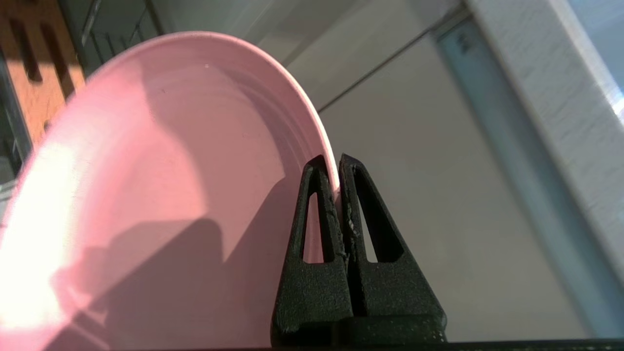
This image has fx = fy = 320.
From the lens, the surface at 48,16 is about 29 centimetres away.
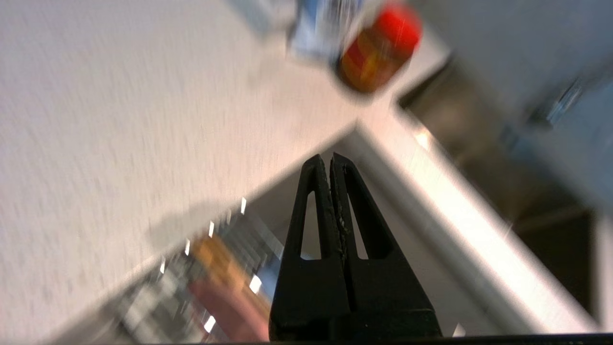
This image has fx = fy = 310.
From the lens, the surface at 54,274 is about 23 centimetres away.
